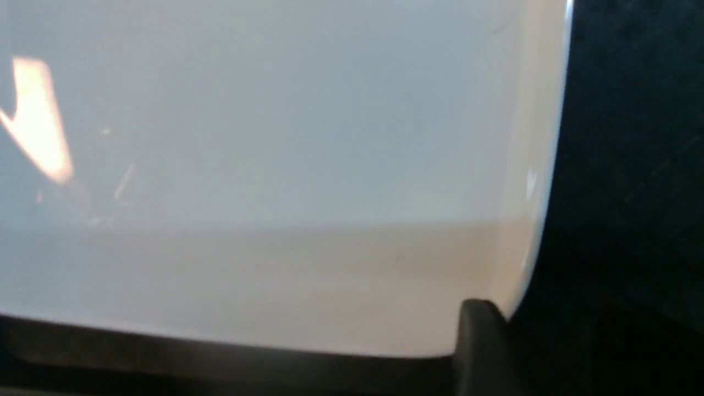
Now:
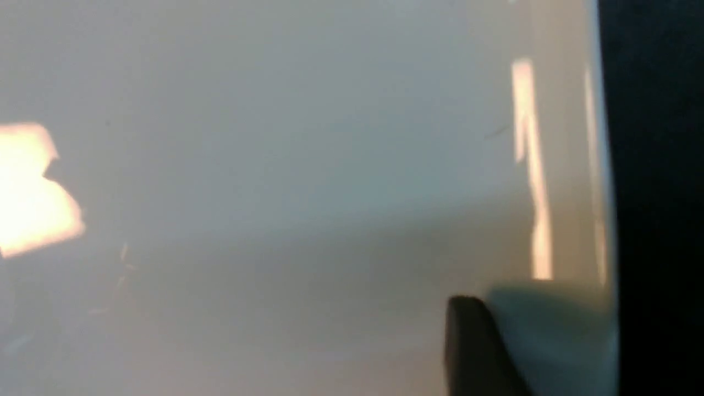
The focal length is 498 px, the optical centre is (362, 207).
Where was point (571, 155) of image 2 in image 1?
[546, 72]
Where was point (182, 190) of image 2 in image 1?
[252, 66]
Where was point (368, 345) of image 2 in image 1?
[378, 203]
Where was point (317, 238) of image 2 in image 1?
[352, 115]
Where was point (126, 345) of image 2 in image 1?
[183, 188]
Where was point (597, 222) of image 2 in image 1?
[557, 122]
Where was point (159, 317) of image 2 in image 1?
[215, 167]
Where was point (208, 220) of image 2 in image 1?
[269, 92]
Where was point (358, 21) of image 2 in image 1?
out of view
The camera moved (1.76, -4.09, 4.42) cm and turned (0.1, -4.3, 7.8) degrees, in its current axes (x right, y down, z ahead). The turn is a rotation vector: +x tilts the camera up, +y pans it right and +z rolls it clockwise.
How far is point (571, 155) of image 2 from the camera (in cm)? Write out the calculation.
In image 1: (546, 72)
Lens distortion: small
Corrected for the turn = (546, 72) rotated by (-0.1, 4.3, -7.8) degrees = (569, 42)
Shift in y = 42 - 155 = -113 px
Pixels from centre = 42 - 207 = -165 px
Depth = (focal length * move down - pixels from centre * move ahead) / shift = (498 * (-4.09) - (-165) * 4.42) / (-113) = (-2036.82 - (-729.3)) / (-113) = -1307.52 / (-113) = 11.6 cm
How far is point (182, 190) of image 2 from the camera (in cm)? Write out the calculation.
In image 1: (252, 66)
Lens distortion: small
Corrected for the turn = (252, 66) rotated by (-0.1, 4.3, -7.8) degrees = (273, 82)
Shift in y = 82 - 190 = -108 px
Pixels from centre = 82 - 207 = -125 px
Depth = (focal length * move down - pixels from centre * move ahead) / shift = (498 * (-4.09) - (-125) * 4.42) / (-108) = (-2036.82 - (-552.5)) / (-108) = -1484.32 / (-108) = 13.7 cm
